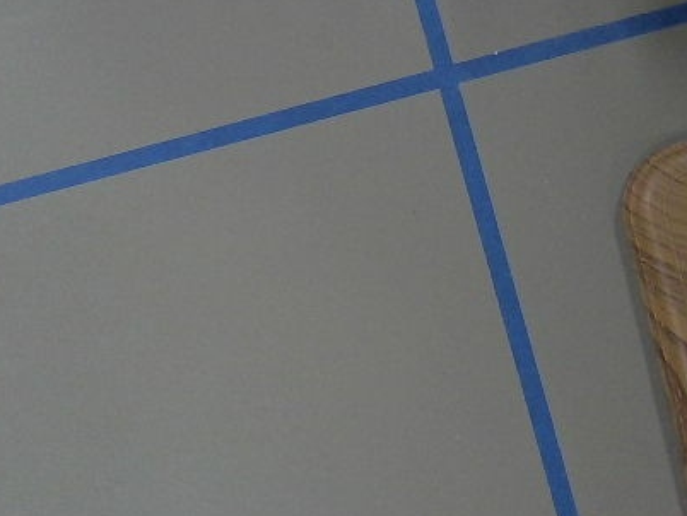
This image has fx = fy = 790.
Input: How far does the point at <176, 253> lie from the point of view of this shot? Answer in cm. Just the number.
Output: 39.1
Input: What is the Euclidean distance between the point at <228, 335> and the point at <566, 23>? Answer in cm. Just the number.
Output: 23.0
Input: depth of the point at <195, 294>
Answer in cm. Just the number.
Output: 39.2
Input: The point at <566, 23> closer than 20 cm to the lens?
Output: No.
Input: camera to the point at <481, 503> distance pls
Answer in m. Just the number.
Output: 0.402
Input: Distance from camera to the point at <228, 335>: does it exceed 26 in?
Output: No.
